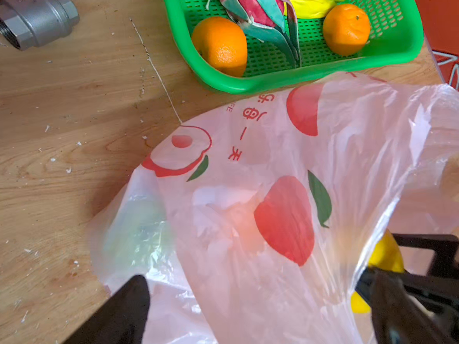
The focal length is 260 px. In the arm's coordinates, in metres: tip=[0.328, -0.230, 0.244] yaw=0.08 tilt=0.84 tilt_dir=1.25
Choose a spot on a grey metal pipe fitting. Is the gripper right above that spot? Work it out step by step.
Grey metal pipe fitting: pixel (34, 16)
Going straight down, the gripper lands at: (177, 244)
Error right in the picture ≈ -0.155 m
Error up in the picture ≈ 0.199 m
Picture right, in the arm's axes = (cos(yaw), sin(yaw)) = (cos(0.08), sin(0.08)) = (0.997, 0.080)
Picture up, in the arm's axes = (-sin(yaw), cos(yaw)) = (-0.080, 0.997)
Move = error right × picture right + error up × picture up = -0.155 × (0.997, 0.080) + 0.199 × (-0.080, 0.997) = (-0.170, 0.186) m
Target = tip + move = (0.328, -0.230) + (-0.170, 0.186) = (0.158, -0.044) m
Distance to move = √((-0.170)² + 0.186²) = 0.252 m
Lined up (within 0.02 m)? 0.252 ≥ 0.02, so no
